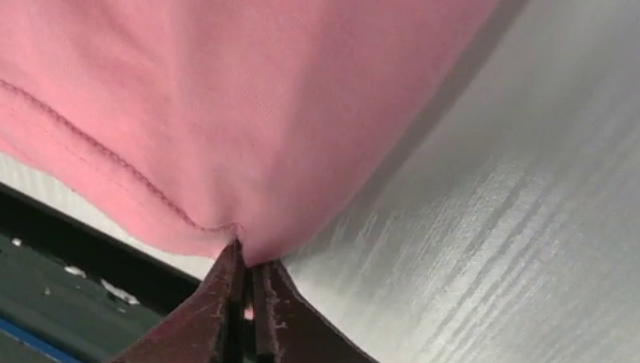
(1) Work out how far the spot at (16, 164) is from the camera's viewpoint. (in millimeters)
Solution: 163
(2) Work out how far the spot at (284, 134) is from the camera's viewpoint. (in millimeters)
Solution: 114
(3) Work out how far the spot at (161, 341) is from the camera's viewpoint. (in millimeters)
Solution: 83
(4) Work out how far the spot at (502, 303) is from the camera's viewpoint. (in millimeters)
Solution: 129
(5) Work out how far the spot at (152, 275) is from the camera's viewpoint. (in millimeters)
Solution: 178
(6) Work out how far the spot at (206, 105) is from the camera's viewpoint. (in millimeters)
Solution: 114
